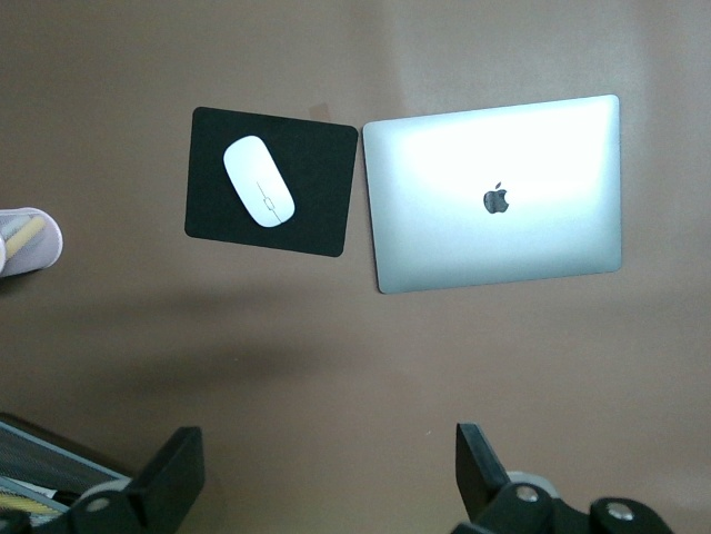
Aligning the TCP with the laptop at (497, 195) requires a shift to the right.
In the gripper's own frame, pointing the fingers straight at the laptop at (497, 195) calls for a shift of 17.8 centimetres to the right and 12.3 centimetres up.
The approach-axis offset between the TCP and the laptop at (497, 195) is 37.2 centimetres.
